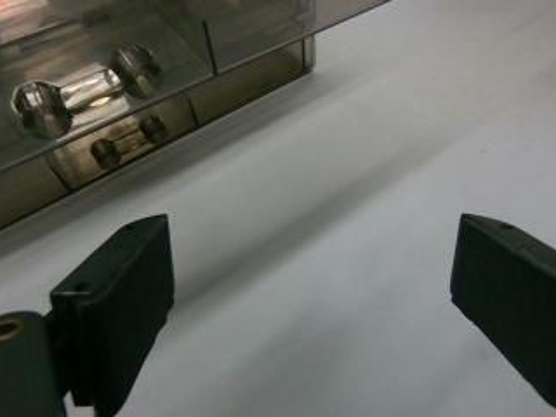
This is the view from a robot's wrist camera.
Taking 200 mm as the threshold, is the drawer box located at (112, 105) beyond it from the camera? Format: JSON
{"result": false}
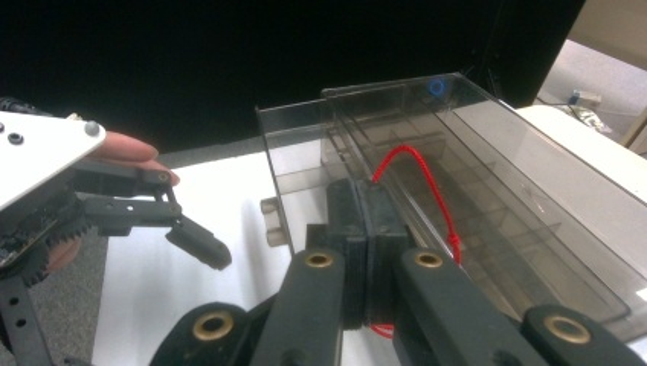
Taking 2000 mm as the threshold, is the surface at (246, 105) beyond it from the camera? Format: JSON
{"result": false}
